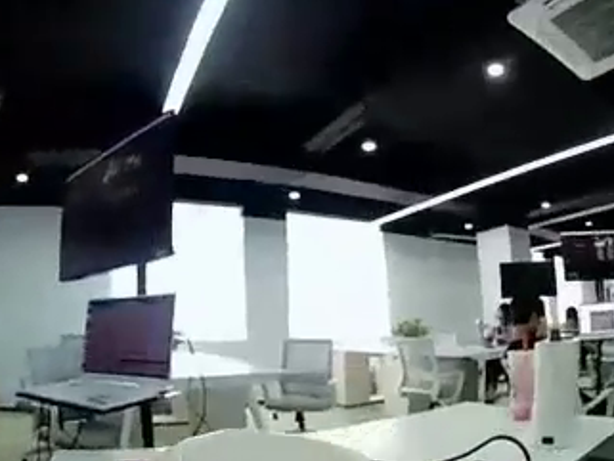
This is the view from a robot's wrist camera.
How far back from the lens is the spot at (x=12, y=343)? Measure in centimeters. 347.4 cm
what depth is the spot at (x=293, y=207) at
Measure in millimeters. 5626 mm
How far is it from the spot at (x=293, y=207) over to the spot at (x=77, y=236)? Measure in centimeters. 457.9 cm
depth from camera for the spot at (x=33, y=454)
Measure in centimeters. 225.7 cm
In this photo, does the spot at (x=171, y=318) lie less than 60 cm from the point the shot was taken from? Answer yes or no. no
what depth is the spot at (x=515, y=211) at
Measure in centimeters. 572.3 cm
